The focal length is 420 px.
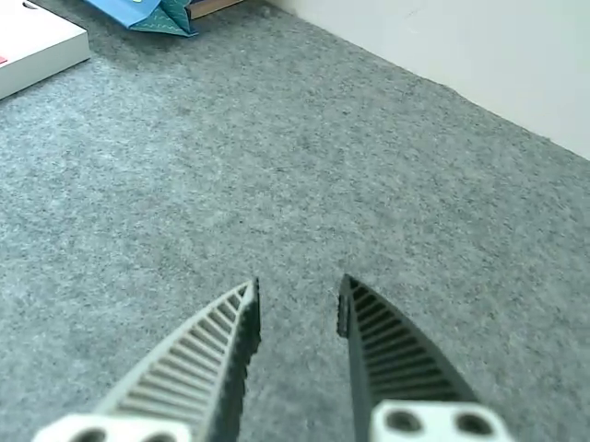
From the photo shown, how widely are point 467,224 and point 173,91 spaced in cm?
24.2

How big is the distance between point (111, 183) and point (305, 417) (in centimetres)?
17.2

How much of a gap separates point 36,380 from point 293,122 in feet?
0.792

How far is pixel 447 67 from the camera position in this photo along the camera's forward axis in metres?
0.419

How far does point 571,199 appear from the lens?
0.346 metres

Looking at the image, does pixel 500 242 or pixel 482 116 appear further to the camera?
pixel 482 116

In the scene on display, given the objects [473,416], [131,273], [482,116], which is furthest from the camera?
[482,116]

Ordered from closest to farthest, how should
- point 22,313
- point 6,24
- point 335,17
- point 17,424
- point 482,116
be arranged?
point 17,424, point 22,313, point 6,24, point 482,116, point 335,17

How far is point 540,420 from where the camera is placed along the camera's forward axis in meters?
0.212

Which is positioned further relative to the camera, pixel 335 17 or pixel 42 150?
pixel 335 17

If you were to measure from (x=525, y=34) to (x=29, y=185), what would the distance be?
16.06 inches

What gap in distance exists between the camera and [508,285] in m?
0.268

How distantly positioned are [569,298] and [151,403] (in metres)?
0.282

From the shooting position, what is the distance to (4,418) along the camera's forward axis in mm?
163

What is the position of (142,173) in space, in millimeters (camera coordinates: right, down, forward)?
(-95, -30, 262)

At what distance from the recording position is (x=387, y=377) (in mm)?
92

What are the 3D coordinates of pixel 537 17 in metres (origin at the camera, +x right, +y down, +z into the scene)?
(0.211, -0.176, 0.359)

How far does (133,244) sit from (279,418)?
0.389 ft

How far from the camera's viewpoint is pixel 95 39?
0.348 metres

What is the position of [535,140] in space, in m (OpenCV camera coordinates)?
(0.230, -0.077, 0.398)

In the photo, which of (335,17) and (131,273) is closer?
(131,273)

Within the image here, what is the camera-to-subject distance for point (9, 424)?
16.2 centimetres

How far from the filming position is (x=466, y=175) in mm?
337
